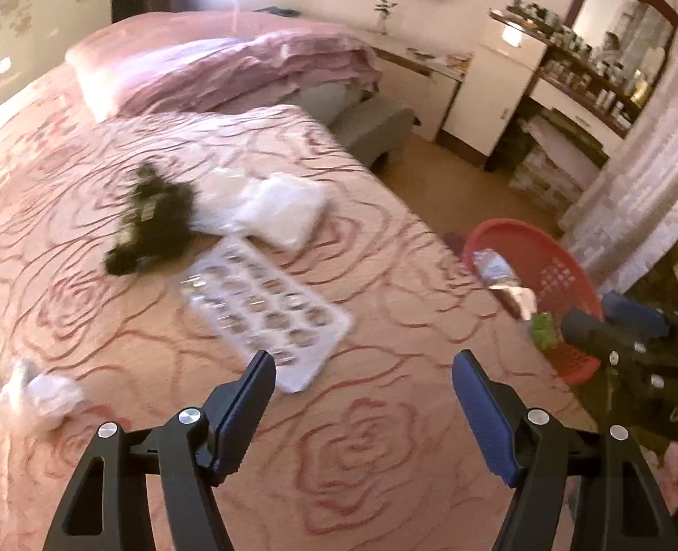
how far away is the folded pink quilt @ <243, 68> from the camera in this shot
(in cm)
53.8 cm
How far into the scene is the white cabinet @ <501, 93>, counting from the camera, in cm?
106.4 cm
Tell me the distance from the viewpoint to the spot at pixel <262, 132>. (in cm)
26.5 cm
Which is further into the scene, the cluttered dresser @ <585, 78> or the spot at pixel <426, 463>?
the cluttered dresser @ <585, 78>
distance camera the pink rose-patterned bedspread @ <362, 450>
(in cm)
13.0 cm
